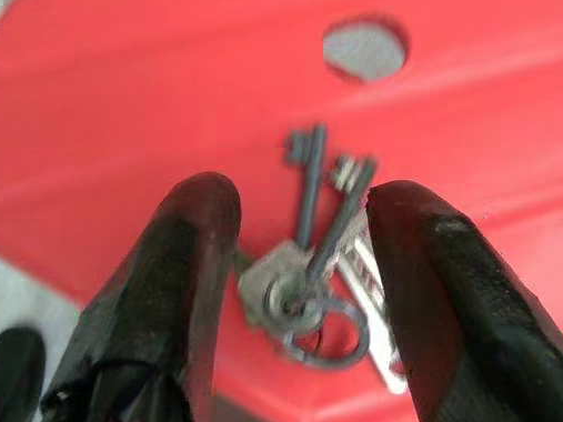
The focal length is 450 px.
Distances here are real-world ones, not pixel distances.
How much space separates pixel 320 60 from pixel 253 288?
0.281 feet

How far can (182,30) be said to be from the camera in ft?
0.536

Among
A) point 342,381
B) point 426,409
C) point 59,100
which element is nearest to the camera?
point 426,409

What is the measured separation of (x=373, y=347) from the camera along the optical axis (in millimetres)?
134

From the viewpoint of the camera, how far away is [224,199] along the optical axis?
88 mm

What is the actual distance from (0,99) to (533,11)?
19.8 cm

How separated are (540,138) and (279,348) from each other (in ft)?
0.362

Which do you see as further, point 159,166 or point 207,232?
point 159,166

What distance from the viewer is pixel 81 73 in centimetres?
16.1

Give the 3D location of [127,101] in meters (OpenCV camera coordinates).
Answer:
(-0.056, -0.039, 0.158)

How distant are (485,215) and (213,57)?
0.358ft

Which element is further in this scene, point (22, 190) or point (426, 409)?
point (22, 190)

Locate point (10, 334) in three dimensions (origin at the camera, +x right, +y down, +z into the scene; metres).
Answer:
(-0.336, 0.153, 0.558)

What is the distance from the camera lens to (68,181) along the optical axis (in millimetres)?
152

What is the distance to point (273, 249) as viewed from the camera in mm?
138

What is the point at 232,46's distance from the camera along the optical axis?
0.162 meters

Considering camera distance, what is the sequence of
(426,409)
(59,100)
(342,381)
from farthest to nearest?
(59,100)
(342,381)
(426,409)

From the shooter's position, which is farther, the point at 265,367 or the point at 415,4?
the point at 415,4

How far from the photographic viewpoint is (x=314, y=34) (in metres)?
0.163

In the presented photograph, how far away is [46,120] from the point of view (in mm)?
157

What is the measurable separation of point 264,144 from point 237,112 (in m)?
0.016

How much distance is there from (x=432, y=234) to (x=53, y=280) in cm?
12.4

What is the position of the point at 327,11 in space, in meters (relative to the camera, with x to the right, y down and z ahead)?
(0.017, -0.075, 0.165)
